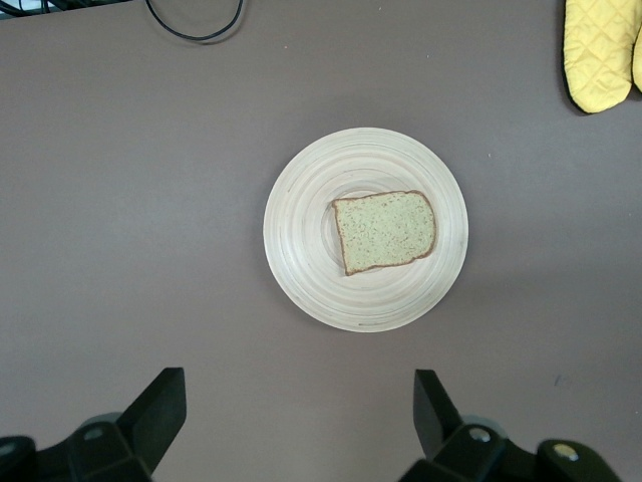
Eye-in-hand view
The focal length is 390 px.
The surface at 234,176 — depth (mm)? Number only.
613

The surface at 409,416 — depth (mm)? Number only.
633

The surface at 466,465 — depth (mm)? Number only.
92

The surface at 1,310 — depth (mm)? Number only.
626

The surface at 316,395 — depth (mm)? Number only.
633

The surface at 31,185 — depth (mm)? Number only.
613

